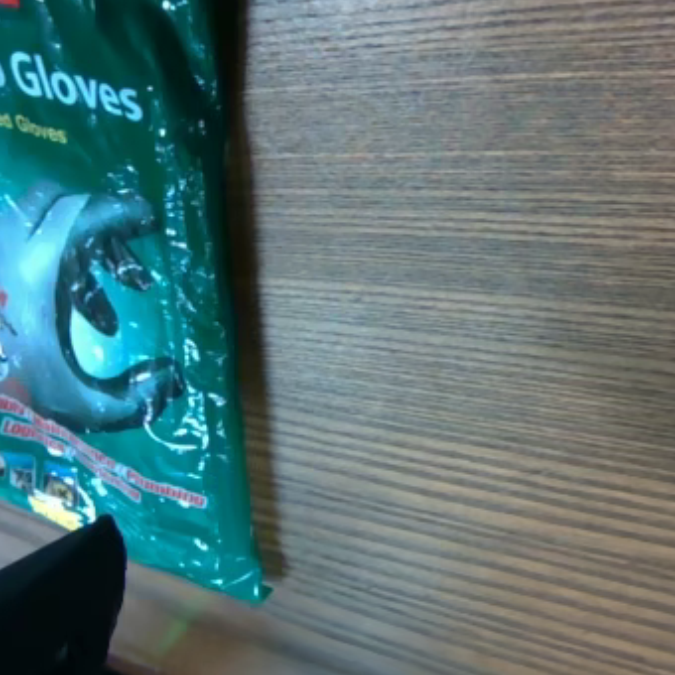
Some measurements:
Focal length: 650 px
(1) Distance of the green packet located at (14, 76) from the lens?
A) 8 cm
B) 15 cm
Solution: B
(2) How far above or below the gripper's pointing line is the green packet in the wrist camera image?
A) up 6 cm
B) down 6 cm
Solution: A
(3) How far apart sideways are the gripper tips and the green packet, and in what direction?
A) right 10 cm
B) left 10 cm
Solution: B
